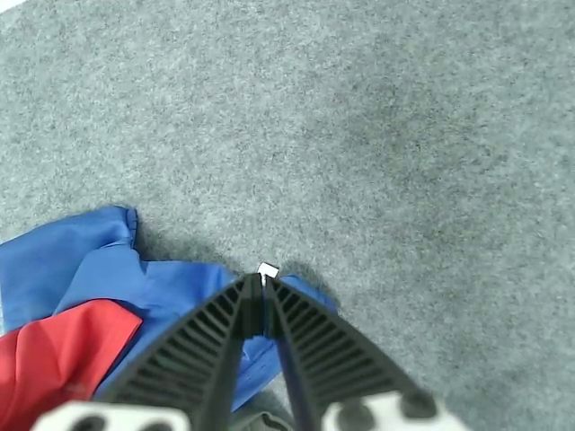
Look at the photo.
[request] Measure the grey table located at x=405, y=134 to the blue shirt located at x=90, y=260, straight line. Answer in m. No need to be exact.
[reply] Looks like 0.23 m.
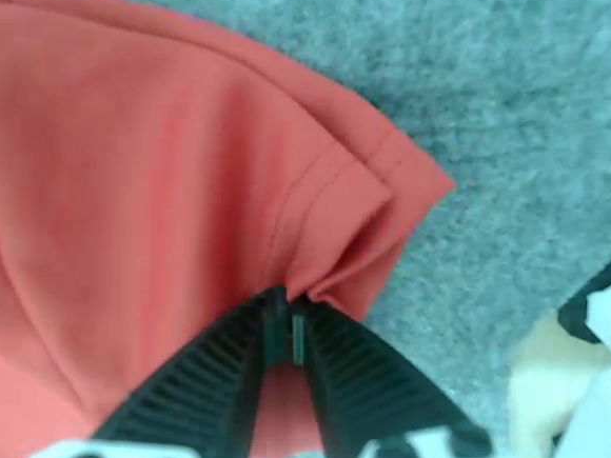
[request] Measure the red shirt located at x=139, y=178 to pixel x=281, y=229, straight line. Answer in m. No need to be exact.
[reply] Looks like 0.04 m.
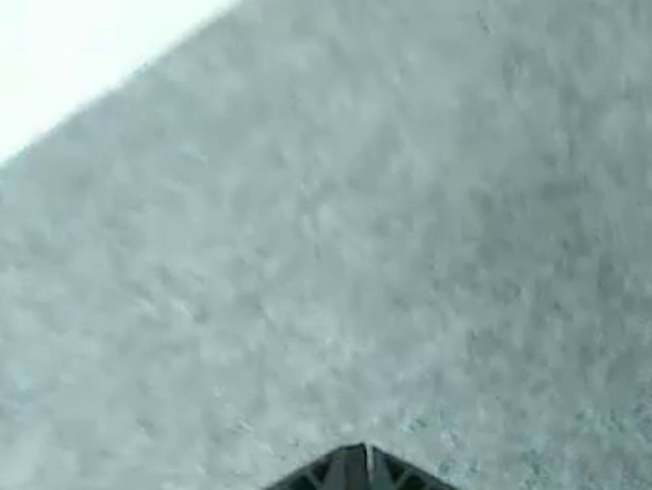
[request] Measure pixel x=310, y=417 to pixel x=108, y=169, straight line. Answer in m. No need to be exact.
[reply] Looks like 0.12 m.
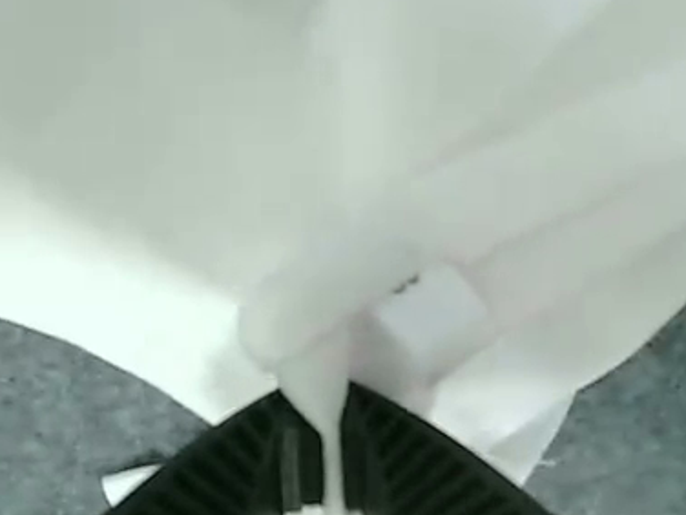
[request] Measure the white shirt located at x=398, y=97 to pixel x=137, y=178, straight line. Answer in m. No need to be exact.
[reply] Looks like 0.05 m.
